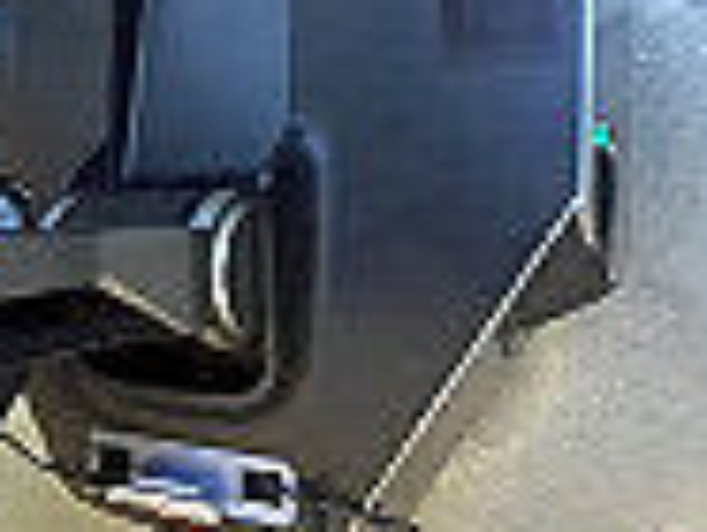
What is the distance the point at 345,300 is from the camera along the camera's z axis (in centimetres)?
54.7

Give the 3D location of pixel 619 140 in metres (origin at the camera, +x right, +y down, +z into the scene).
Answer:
(0.272, -0.129, 0.710)

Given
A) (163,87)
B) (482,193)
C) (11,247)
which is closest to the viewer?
(11,247)

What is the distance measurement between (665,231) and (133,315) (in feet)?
1.739

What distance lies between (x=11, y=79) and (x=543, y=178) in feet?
1.752

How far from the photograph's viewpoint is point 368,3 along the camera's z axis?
537 millimetres

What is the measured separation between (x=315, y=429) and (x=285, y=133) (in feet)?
0.806

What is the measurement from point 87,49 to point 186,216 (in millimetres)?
263

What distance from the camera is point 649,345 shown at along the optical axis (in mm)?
726

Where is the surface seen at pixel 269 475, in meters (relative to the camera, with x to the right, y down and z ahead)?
(-0.070, 0.176, 0.576)

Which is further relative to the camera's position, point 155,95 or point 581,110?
point 155,95

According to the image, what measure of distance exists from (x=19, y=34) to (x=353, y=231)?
16.29 inches

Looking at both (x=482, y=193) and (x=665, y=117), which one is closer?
(x=482, y=193)

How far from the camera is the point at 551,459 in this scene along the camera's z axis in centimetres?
76.9

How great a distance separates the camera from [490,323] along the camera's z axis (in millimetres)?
504

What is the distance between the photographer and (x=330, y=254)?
55.0 cm

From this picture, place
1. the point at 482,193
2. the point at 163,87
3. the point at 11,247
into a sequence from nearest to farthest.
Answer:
the point at 11,247, the point at 482,193, the point at 163,87

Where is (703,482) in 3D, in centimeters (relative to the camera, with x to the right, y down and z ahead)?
(36.4, 22.7, 72.4)

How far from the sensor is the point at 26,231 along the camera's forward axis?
0.402 metres

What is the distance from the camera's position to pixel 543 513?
0.780m

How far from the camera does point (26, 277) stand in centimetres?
38.9

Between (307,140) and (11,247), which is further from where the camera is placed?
(307,140)

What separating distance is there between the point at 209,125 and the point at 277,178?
0.108m
